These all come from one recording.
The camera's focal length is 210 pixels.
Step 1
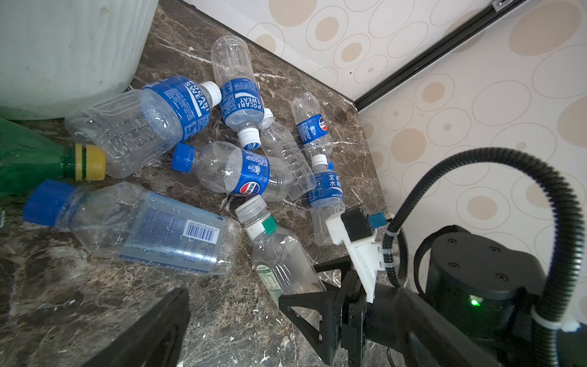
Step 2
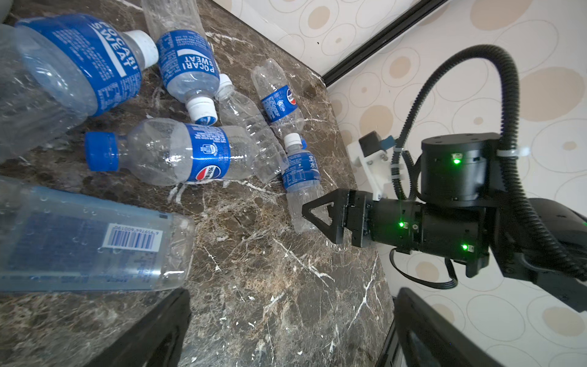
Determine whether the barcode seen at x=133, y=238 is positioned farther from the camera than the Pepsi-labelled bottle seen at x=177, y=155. no
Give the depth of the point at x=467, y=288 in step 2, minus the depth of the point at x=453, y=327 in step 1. 18.5 inches
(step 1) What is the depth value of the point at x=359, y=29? 20.2 inches
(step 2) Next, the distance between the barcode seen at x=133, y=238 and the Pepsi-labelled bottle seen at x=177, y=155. 3.0 inches
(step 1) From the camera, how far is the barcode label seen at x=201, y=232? 7.9 inches
